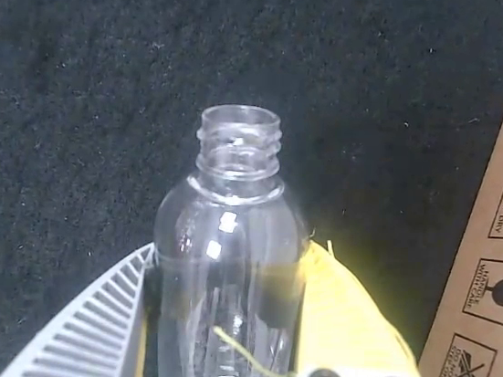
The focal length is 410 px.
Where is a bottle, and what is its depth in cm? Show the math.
Location: (231, 233)
Endpoints: (157, 263), (297, 263)
Size in pixels = 297 − 157 = 140 px
Physical size ≈ 3.6 cm
Depth = focal length × physical size ÷ size in pixels = 410 × 3.6 ÷ 140 = 10.5 cm
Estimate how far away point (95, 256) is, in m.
0.165
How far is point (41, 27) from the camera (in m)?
0.171
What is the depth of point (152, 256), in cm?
11.6
